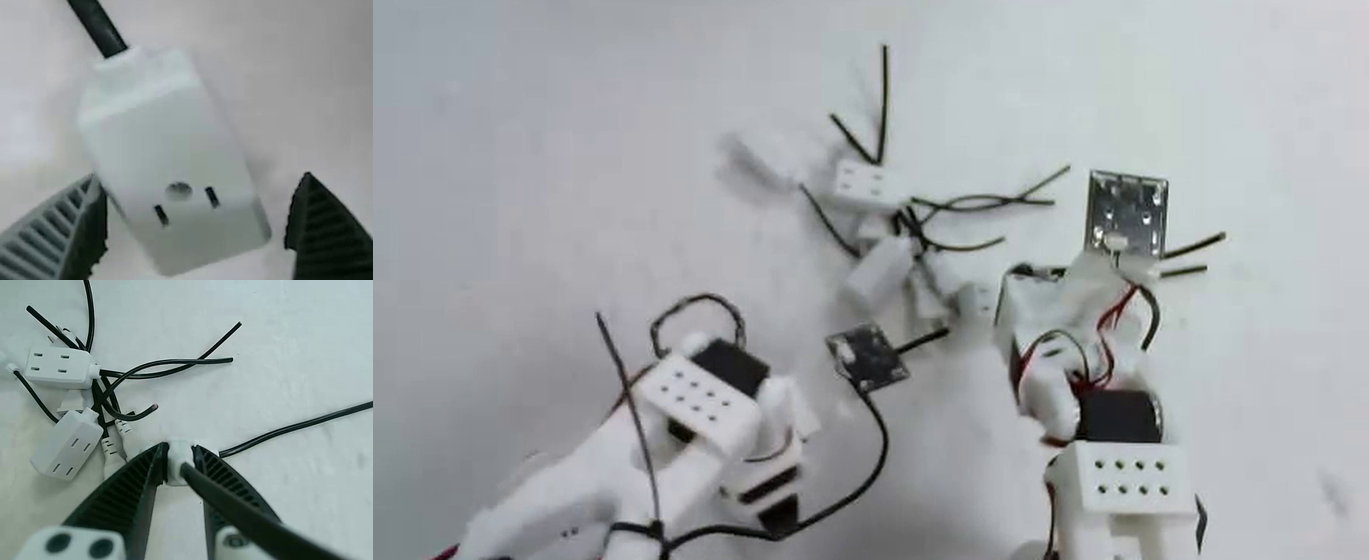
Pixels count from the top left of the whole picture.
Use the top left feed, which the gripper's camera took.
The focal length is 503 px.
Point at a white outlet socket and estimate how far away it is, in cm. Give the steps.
Position in the image: (171, 159)
Endpoints: (115, 54), (218, 260)
Apparent span = √((218 − 115)² + (260 − 54)²) = 230 px
Actual span ≈ 5.6 cm
Depth = focal length × actual span ÷ apparent span = 503 × 5.6 ÷ 230 = 12.2 cm
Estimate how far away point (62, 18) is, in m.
0.112
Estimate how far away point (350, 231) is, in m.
0.101
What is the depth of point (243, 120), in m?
0.124
